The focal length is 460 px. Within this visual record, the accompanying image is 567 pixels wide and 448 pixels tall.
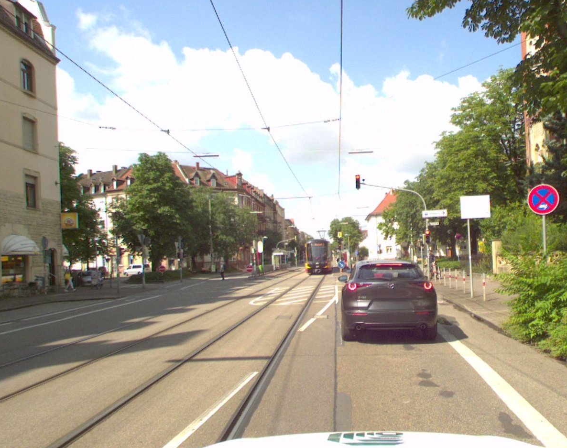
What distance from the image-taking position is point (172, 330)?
11.3 meters

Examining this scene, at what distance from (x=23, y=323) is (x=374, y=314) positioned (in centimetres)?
1362

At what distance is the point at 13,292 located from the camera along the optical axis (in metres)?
28.6

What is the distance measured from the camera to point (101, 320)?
15.5 meters

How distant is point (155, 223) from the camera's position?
5050cm

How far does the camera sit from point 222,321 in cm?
1233

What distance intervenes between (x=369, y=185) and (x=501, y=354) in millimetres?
21565

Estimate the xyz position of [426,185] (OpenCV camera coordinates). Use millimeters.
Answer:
(14165, -3638, 43549)

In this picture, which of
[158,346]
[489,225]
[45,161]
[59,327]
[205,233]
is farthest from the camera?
[205,233]

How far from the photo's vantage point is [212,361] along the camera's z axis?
7.31m

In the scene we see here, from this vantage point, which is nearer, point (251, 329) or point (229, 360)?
point (229, 360)

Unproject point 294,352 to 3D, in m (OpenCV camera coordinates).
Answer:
(0.24, 2.09, 7.56)

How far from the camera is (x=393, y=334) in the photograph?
27.5 ft

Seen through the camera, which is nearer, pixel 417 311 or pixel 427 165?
pixel 417 311

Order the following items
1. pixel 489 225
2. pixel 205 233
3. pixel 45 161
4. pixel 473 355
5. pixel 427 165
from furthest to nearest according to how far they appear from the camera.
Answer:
pixel 205 233, pixel 427 165, pixel 45 161, pixel 489 225, pixel 473 355

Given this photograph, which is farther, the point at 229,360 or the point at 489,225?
the point at 489,225

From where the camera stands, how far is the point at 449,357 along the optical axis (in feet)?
21.8

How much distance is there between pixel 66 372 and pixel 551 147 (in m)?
12.3

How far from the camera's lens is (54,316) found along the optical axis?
18772 millimetres

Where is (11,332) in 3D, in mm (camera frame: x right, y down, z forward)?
(-7251, 3002, 13985)

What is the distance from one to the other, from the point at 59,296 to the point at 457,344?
25774 mm

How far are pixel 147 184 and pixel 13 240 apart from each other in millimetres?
22855

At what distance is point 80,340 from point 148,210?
40.0 m
